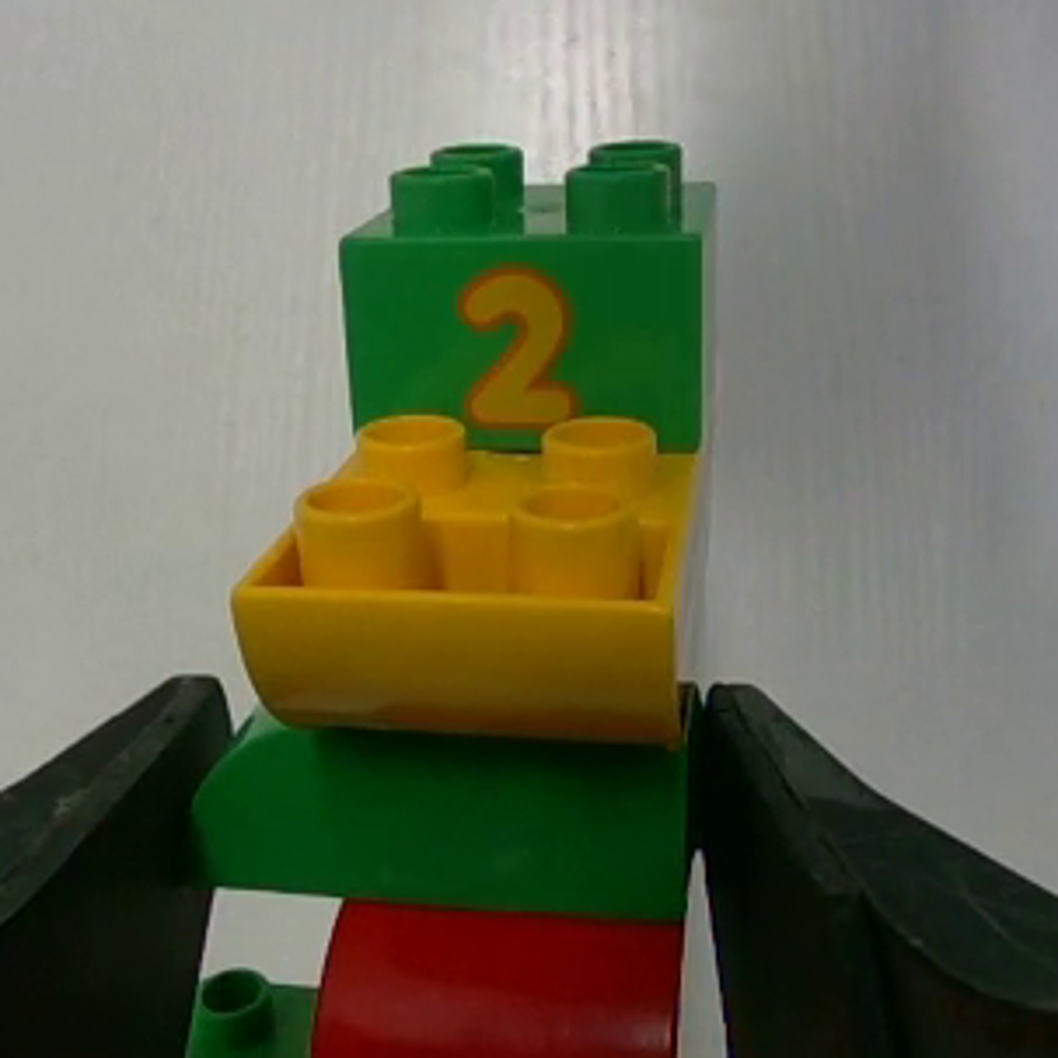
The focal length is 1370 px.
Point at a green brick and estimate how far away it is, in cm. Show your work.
Pixel: (619, 235)
Edges: (342, 292), (702, 299)
Span in the image = sqrt((702 - 342)**2 + (299 - 292)**2) = 360 px
Real span ~ 3.2 cm
Distance from the camera = focal length * real span / span in the image = 1370 * 3.2 / 360 = 12.2 cm
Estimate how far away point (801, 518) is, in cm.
31.7
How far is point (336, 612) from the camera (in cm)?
10.0
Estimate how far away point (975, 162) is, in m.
0.322
